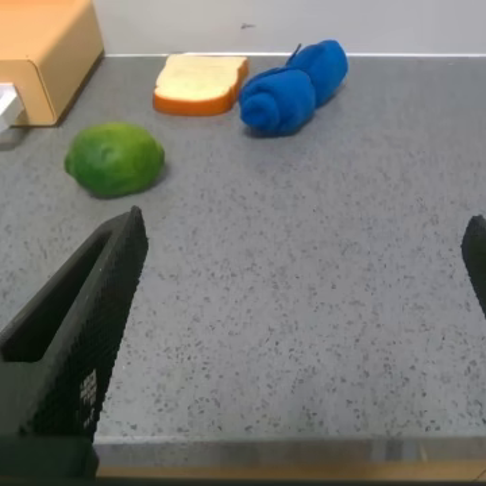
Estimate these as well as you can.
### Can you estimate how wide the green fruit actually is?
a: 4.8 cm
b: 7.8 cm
b

